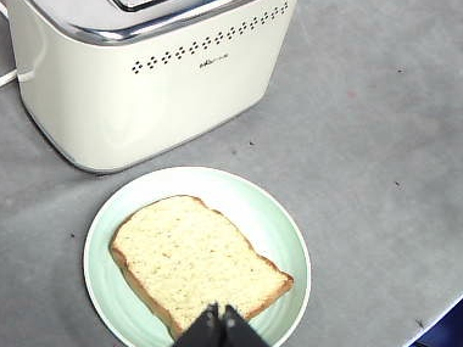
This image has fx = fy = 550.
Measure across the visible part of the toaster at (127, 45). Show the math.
True size ≈ 24.3 cm
Endpoints: (14, 45), (280, 45)
Size in the image = 280 - 14 = 266 px
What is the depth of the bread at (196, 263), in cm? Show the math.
True size ≈ 11.8 cm
Endpoints: (147, 206), (230, 304)
Size in the image = sqrt((230 - 147)^2 + (304 - 206)^2) = 128 px
Depth = focal length * true size / size in the image = 550 * 11.8 / 128 = 50.7 cm
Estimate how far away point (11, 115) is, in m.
0.56
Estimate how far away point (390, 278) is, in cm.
53.4
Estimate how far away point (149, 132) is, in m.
0.51
